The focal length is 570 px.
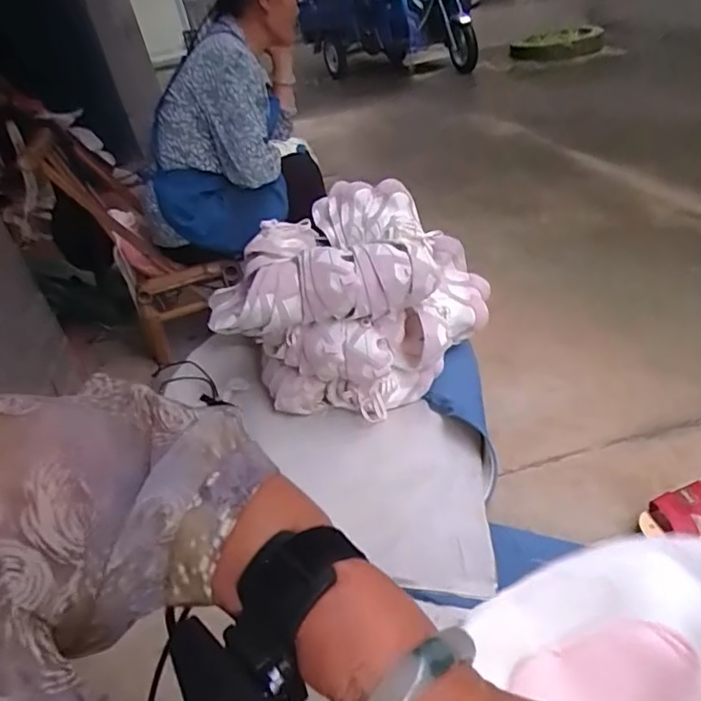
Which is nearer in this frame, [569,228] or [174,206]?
[174,206]

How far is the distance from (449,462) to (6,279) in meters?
0.975

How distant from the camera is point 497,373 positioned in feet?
4.426

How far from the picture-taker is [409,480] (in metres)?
1.097

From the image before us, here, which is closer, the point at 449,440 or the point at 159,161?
the point at 449,440

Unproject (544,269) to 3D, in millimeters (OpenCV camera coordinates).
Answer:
(604, -251, 1757)

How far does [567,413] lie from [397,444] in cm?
35.1

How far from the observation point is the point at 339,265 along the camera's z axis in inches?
41.83

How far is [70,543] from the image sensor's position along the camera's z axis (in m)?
0.224

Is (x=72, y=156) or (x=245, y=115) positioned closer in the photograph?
(x=245, y=115)

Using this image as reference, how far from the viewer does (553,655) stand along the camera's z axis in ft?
1.224

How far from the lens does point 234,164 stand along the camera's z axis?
1.295m

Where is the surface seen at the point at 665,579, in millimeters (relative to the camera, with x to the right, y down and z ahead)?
(212, 154, 374)

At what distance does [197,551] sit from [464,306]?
3.438 feet

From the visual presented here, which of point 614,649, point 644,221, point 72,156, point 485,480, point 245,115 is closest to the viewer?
point 614,649

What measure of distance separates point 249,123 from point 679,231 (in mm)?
1353

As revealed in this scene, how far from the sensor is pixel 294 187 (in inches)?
60.41

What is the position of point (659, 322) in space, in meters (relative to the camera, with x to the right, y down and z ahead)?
(0.902, -0.083, 1.638)

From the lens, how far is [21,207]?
2.393m

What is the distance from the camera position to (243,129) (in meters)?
1.255

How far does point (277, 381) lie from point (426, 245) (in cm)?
43.5

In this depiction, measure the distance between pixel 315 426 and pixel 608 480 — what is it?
620mm

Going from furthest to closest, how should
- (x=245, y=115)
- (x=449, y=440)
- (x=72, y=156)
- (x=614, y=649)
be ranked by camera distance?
(x=72, y=156), (x=245, y=115), (x=449, y=440), (x=614, y=649)
